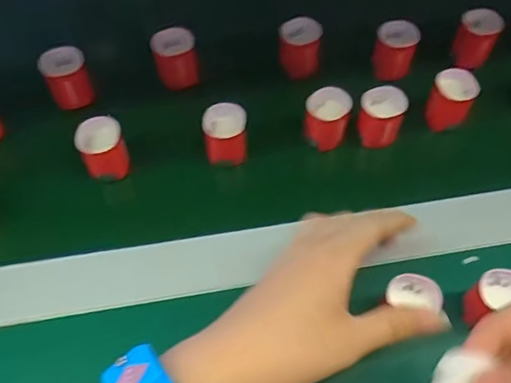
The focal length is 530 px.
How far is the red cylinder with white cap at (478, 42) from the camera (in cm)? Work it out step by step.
Opposite edges: (487, 8), (467, 69)
Real span: about 5.2 cm
Span in the image = sqrt((487 - 467)^2 + (69 - 8)^2) = 64 px
Depth = focal length * real span / span in the image = 530 * 5.2 / 64 = 43.1 cm
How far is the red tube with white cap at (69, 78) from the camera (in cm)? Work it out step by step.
Opposite edges: (56, 47), (75, 109)
Real span: about 4.9 cm
Span in the image = sqrt((75 - 56)^2 + (109 - 47)^2) = 65 px
Depth = focal length * real span / span in the image = 530 * 4.9 / 65 = 40.0 cm
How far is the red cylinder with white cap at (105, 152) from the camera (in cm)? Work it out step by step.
Opposite edges: (102, 115), (102, 179)
Real span: about 4.5 cm
Span in the image = 179 - 115 = 64 px
Depth = focal length * real span / span in the image = 530 * 4.5 / 64 = 37.3 cm
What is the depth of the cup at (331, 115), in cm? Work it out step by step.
Opposite edges: (328, 86), (328, 151)
Real span: about 4.8 cm
Span in the image = 151 - 86 = 65 px
Depth = focal length * real span / span in the image = 530 * 4.8 / 65 = 39.1 cm
